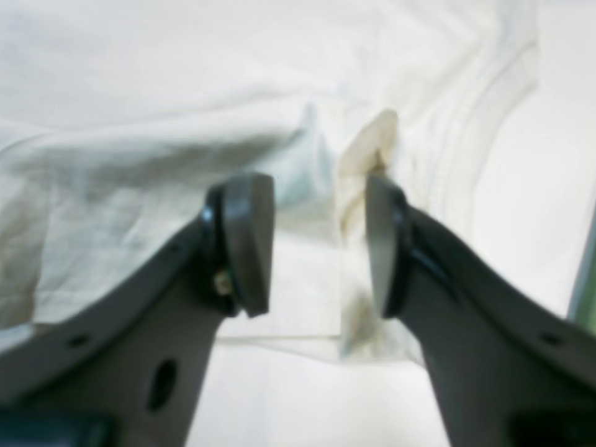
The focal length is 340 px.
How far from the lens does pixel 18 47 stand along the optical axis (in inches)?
7.16

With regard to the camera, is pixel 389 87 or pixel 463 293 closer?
pixel 463 293

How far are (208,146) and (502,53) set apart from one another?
18.0cm

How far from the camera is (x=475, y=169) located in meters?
0.195

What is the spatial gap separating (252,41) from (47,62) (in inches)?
4.18

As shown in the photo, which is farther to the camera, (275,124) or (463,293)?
(275,124)

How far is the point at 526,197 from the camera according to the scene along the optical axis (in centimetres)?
19.7

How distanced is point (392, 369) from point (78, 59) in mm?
239

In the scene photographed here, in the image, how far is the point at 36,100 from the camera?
18.2cm

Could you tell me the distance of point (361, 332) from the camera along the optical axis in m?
0.192

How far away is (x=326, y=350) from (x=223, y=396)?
6.1 cm

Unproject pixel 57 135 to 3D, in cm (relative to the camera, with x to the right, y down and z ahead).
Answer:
(-11.7, -4.3, 17.3)

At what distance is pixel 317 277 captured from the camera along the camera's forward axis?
0.190 meters

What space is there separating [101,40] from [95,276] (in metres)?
0.123

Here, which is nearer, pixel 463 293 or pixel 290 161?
pixel 463 293

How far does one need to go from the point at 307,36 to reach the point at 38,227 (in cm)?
16.6

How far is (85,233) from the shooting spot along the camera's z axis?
0.546 feet

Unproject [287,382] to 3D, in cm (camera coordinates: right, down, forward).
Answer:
(-0.5, 8.8, 18.9)

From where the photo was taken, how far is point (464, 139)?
0.639ft

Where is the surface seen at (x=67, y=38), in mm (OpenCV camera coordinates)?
(-120, -96, 184)

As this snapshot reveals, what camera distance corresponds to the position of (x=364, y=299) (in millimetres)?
191
